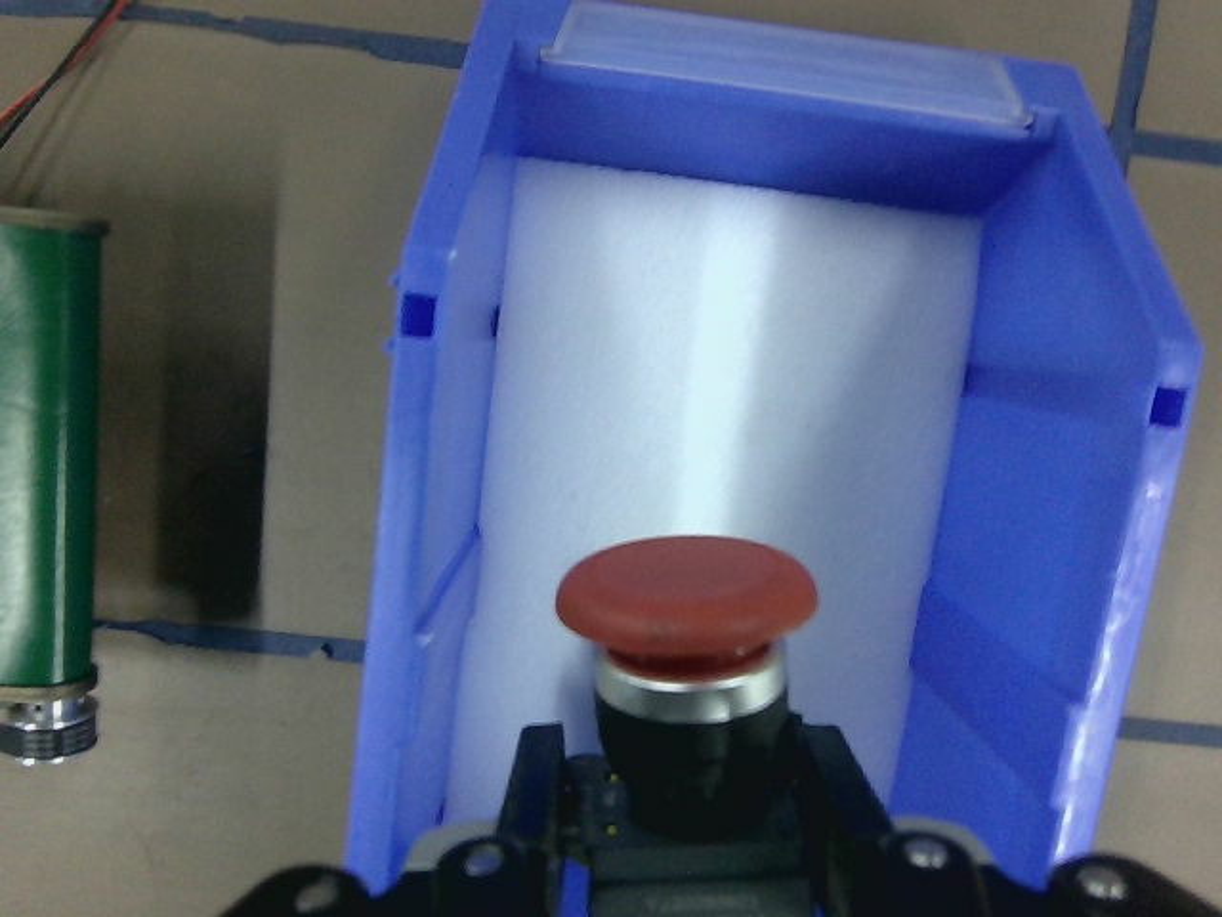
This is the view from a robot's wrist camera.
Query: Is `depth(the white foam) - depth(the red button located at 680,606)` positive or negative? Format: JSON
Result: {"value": "positive"}
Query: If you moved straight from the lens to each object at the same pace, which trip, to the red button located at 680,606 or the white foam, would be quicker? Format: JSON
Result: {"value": "the red button"}
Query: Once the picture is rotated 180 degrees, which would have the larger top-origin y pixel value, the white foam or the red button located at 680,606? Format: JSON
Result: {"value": "the white foam"}
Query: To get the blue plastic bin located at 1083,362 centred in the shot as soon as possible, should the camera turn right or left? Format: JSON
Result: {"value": "right"}
